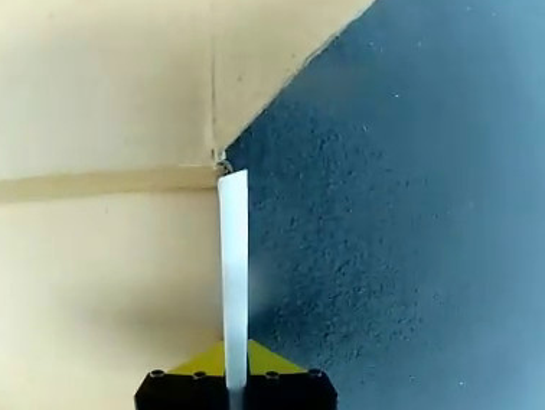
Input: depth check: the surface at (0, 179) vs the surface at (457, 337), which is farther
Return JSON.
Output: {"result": "surface at (457, 337)"}
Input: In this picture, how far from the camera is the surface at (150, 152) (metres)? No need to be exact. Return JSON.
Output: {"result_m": 0.10}
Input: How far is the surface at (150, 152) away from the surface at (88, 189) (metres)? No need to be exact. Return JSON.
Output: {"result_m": 0.03}
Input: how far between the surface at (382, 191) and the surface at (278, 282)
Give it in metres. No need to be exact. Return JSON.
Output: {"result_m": 0.05}
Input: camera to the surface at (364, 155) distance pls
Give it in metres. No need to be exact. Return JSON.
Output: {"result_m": 0.11}
